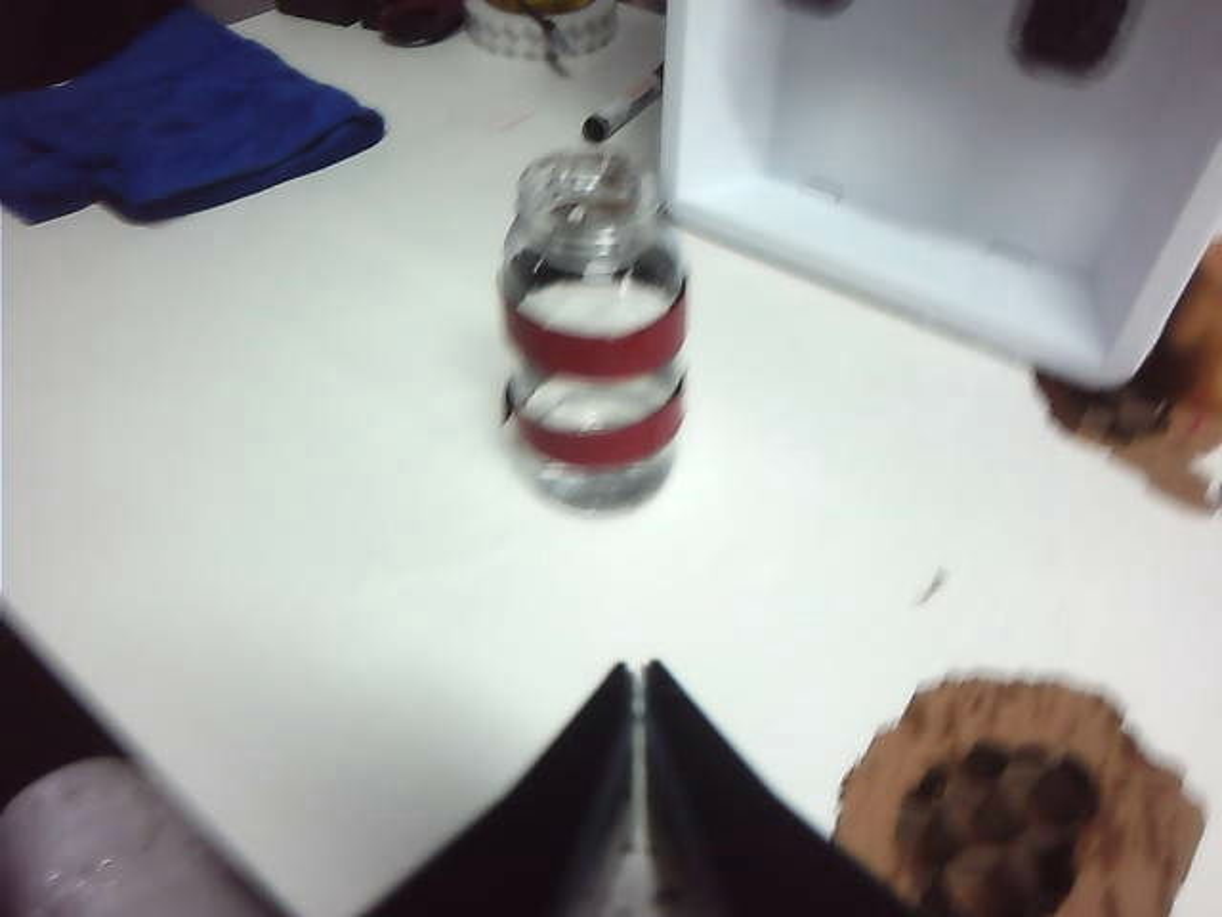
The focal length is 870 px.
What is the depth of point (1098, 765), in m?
0.273
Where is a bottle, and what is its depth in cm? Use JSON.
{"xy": [592, 276], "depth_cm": 26.9}
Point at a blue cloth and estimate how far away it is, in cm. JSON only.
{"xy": [197, 119], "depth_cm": 51.5}
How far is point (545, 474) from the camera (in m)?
0.333
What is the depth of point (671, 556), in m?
0.327
